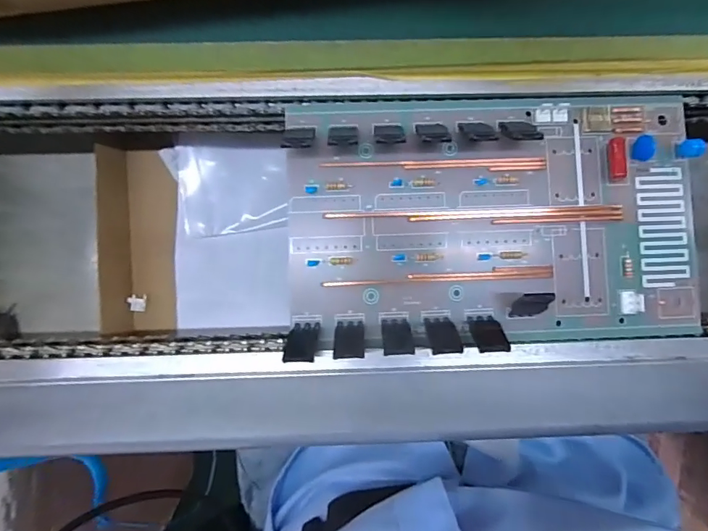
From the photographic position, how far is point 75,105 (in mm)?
251

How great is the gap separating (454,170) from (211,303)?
0.662 feet

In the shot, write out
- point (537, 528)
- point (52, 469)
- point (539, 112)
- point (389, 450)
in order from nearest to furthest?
1. point (537, 528)
2. point (539, 112)
3. point (389, 450)
4. point (52, 469)

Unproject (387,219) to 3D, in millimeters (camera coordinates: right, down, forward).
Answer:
(18, -26, 241)

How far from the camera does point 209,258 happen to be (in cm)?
32.9

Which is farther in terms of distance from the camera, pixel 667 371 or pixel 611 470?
pixel 611 470

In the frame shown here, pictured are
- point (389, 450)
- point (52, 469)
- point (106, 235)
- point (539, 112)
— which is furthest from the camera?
point (52, 469)

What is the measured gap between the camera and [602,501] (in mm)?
335

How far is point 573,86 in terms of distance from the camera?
0.770 feet

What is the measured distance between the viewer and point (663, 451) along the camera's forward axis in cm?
65.3

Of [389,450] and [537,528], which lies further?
[389,450]

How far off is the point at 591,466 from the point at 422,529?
0.194 m

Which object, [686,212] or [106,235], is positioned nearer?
[686,212]

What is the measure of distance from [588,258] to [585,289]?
0.056 feet

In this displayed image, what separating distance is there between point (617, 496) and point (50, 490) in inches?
22.79

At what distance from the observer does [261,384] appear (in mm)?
238

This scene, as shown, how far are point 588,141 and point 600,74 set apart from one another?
0.119 feet

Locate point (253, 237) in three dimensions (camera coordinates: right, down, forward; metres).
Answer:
(-0.073, -0.022, 0.331)

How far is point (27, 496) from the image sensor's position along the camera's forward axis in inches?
20.23

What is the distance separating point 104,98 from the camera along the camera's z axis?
0.825 feet

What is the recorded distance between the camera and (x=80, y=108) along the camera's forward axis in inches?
9.81

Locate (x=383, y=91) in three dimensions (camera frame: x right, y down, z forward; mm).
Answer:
(16, -96, 239)

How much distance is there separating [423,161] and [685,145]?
0.144 meters
